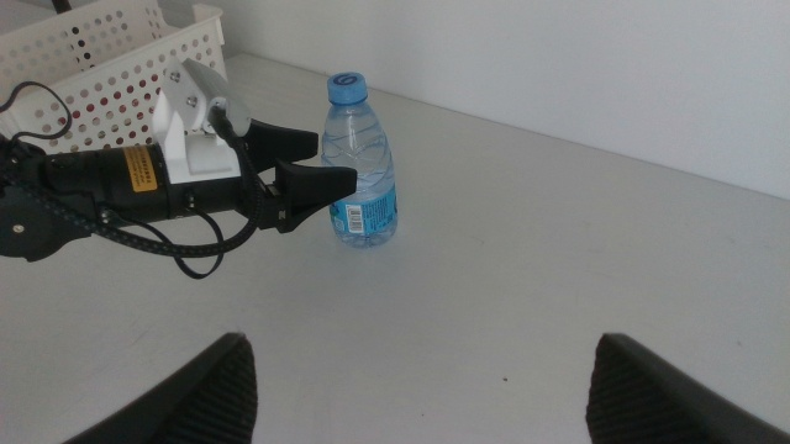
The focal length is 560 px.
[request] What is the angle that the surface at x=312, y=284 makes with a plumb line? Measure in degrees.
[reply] 90°
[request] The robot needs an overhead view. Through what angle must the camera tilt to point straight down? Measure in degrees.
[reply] 50°
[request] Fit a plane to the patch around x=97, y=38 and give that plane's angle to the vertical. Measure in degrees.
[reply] 3°
